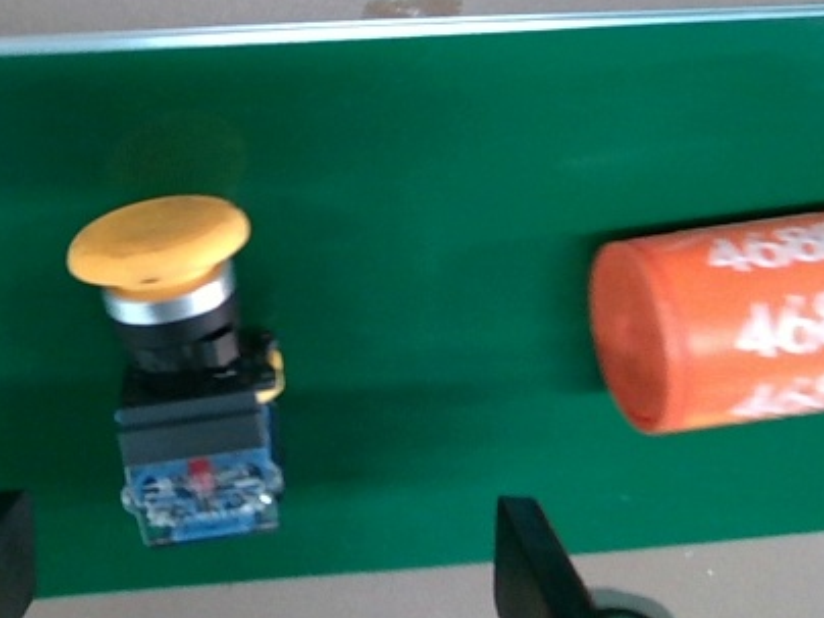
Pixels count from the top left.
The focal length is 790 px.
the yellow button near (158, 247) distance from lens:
17.0 cm
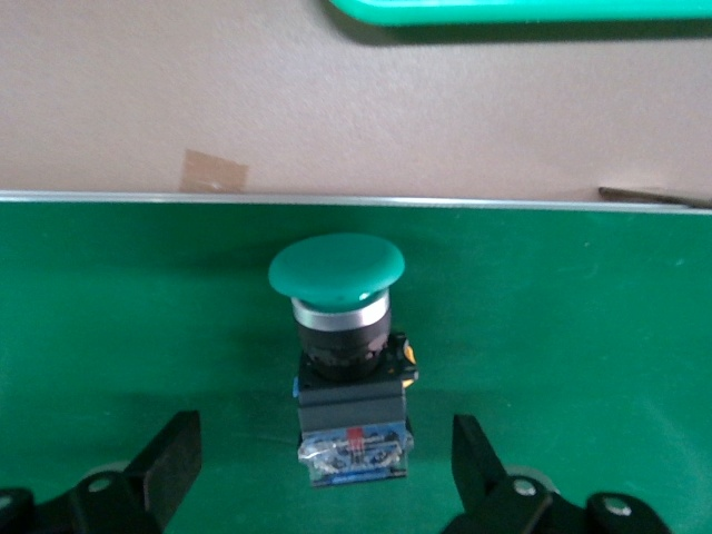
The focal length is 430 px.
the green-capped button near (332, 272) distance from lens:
12.6 cm
